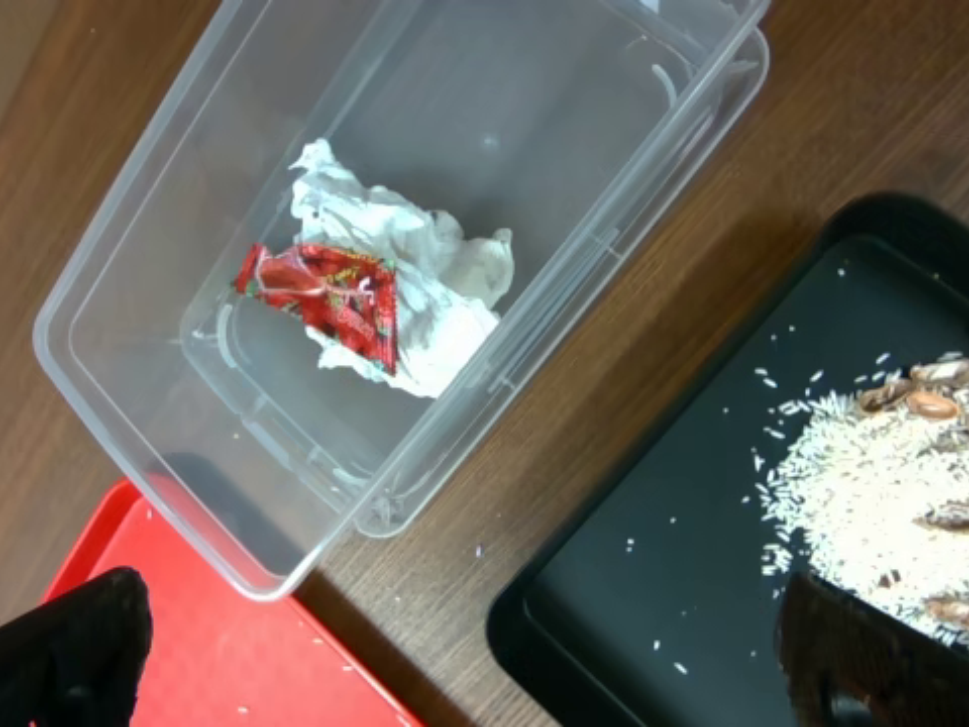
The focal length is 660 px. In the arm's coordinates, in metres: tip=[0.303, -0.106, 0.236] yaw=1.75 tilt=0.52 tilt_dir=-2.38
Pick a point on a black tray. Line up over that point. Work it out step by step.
Black tray: pixel (901, 281)
Spot straight below the gripper: (610, 432)
Error right in the picture ≈ 0.126 m
Error up in the picture ≈ 0.072 m
Picture right, in the arm's axes = (cos(yaw), sin(yaw)) = (cos(1.75), sin(1.75)) = (-0.178, 0.984)
Picture up, in the arm's axes = (-sin(yaw), cos(yaw)) = (-0.984, -0.178)
Move = error right × picture right + error up × picture up = 0.126 × (-0.178, 0.984) + 0.072 × (-0.984, -0.178) = (-0.093, 0.111) m
New position = tip + move = (0.303, -0.106) + (-0.093, 0.111) = (0.210, 0.005) m
Length of the move = √((-0.093)² + 0.111²) = 0.145 m
Already lined up (within 0.02 m)? 0.145 ≥ 0.02, so no
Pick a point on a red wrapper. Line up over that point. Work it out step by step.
Red wrapper: pixel (328, 283)
Spot straight below the gripper: (610, 432)
Error right in the picture ≈ -0.139 m
Error up in the picture ≈ 0.074 m
Picture right, in the arm's axes = (cos(yaw), sin(yaw)) = (cos(1.75), sin(1.75)) = (-0.178, 0.984)
Picture up, in the arm's axes = (-sin(yaw), cos(yaw)) = (-0.984, -0.178)
Move = error right × picture right + error up × picture up = -0.139 × (-0.178, 0.984) + 0.074 × (-0.984, -0.178) = (-0.048, -0.150) m
New position = tip + move = (0.303, -0.106) + (-0.048, -0.150) = (0.255, -0.256) m
Length of the move = √((-0.048)² + (-0.150)²) = 0.157 m
Already lined up (within 0.02 m)? 0.157 ≥ 0.02, so no
